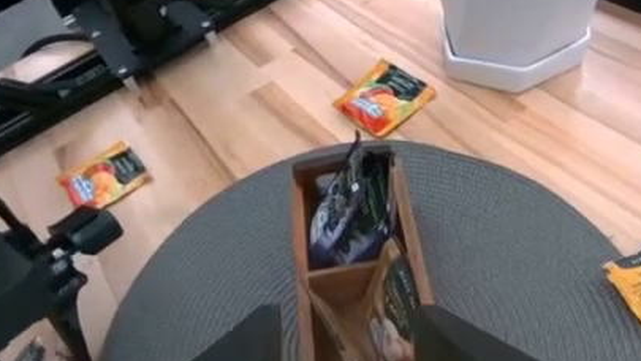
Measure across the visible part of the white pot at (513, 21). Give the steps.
Real size: about 11.4 cm
Opposite edges: (445, 21), (589, 21)
Apparent size = 589 - 445 = 144 px
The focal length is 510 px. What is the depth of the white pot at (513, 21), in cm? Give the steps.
Depth = focal length * real size / apparent size = 510 * 11.4 / 144 = 40.4 cm
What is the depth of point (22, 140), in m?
0.567
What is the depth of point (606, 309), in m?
0.316
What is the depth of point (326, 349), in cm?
31.5
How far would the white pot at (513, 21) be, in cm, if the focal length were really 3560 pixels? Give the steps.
Depth = focal length * real size / apparent size = 3560 * 11.4 / 144 = 281.8 cm
